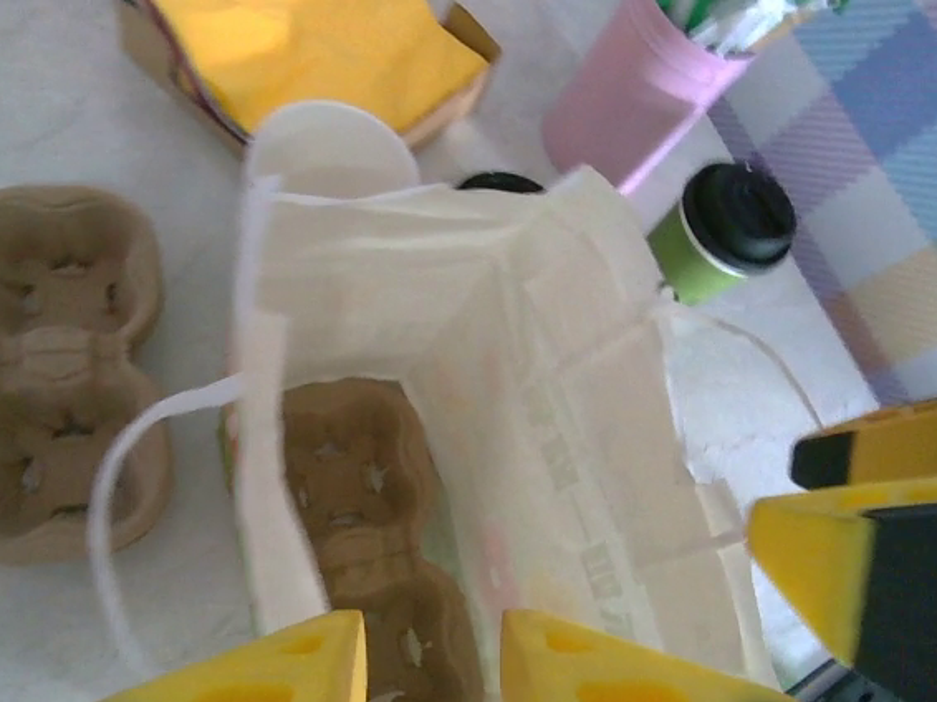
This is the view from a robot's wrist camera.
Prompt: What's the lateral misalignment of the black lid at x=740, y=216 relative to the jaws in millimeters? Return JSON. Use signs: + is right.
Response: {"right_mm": 218}

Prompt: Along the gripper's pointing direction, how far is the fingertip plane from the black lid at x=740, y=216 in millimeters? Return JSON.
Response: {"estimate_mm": 391}

